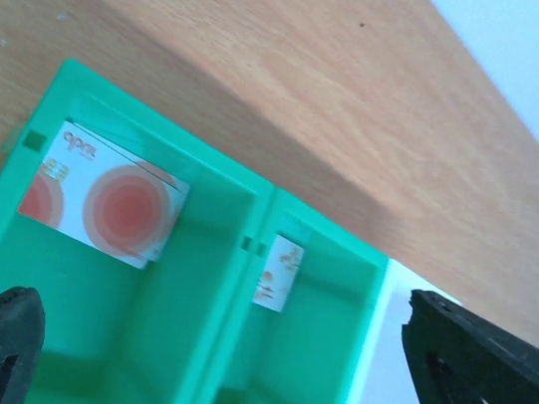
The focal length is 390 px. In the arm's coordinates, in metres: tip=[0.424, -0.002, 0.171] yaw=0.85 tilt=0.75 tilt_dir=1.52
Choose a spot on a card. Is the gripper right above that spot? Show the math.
Card: at (94, 190)
Going straight down, the gripper lands at: (64, 227)
Gap right in the image ≈ 0.016 m
Gap up in the image ≈ 0.021 m
Image right, in the arm's axes = (cos(yaw), sin(yaw)) = (cos(0.85), sin(0.85)) = (0.660, 0.751)
Image up, in the arm's axes = (-sin(yaw), cos(yaw)) = (-0.751, 0.660)
Move = gap right × image right + gap up × image up = 0.016 × (0.660, 0.751) + 0.021 × (-0.751, 0.660) = (-0.005, 0.026) m
Goal = tip + move = (0.424, -0.002) + (-0.005, 0.026) = (0.419, 0.024) m
Length of the move = √((-0.005)² + 0.026²) = 0.026 m
Lined up (within 0.02 m)? 0.026 ≥ 0.02, so no
